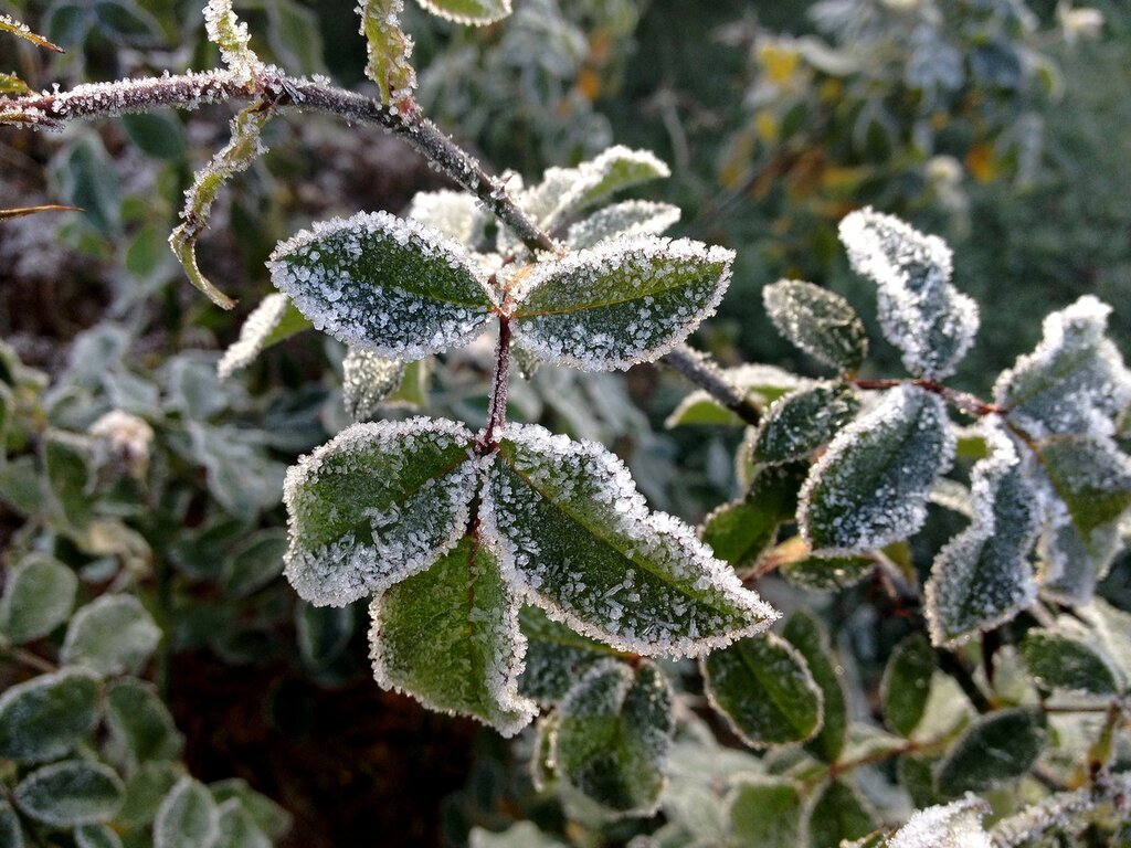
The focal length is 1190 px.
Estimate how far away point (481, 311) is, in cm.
16.3
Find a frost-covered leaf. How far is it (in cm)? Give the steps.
Location: (608, 552)
Opposite edges: (492, 466), (732, 640)
Apparent size = √((732 − 492)² + (640 − 466)²) = 296 px
Actual size ≈ 3.8 cm
Distance = focal length × actual size / apparent size = 1190 × 3.8 / 296 = 15.3 cm
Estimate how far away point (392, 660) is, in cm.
15.8
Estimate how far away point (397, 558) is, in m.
0.154
